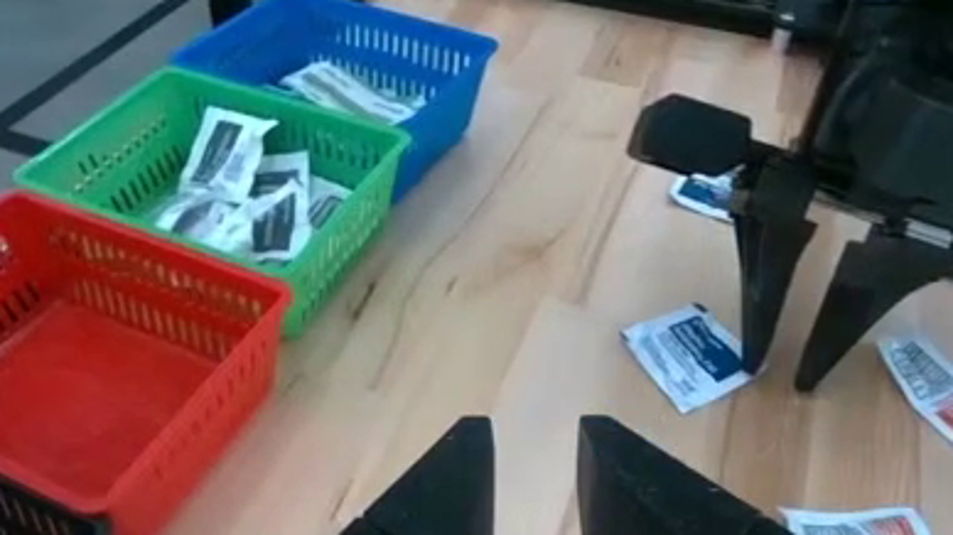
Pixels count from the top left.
Q1. Does the blue bin at pixel column 340, row 69 appear on the left or right relative to the tool tip? Tell me briefly.
A1. For the blue bin at pixel column 340, row 69, it's left.

Q2. How far do you have to raise or lower the gripper, in its own frame, to point straight at the blue bin at pixel column 340, row 69? I need it in cm. Round it. Tell me briefly.
A2. You need 3 centimetres up.

Q3. In this wrist-cam shot, is the green bin at pixel column 219, row 180 on the left or the right side of the fingers? Tell me briefly.
A3. The green bin at pixel column 219, row 180? left.

Q4. Please report the left/right offset of the red bin at pixel column 45, row 349 from the gripper. I need it in cm. Round it. Tell me briefly.
A4. 20 centimetres left.

Q5. What is the projected distance from the fingertips to the blue bin at pixel column 340, row 69 along the approach direction? I need it in cm. Round it. Tell me briefly.
A5. 42 centimetres.

